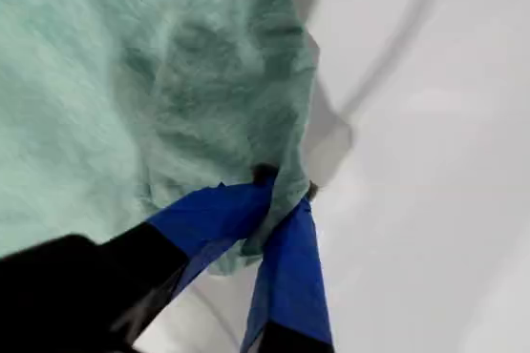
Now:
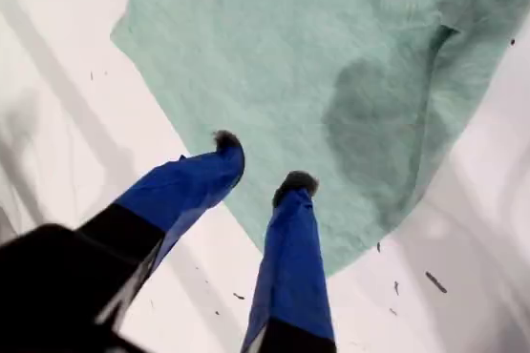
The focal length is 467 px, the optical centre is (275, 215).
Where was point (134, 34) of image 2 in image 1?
out of view
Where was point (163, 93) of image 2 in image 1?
out of view
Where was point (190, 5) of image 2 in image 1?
out of view
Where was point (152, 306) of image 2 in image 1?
out of view
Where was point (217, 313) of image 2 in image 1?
out of view
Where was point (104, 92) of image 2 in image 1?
out of view
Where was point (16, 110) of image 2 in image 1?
out of view
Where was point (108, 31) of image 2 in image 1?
out of view
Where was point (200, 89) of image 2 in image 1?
out of view
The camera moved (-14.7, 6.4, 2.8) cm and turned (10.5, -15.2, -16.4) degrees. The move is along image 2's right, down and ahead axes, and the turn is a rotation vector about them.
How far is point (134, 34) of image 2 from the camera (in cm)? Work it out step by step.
Match in image 1: out of view, so can't triangulate
Depth ≈ 38.1 cm
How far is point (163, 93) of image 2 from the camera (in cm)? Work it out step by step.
Match in image 1: out of view, so can't triangulate
Depth ≈ 37.8 cm
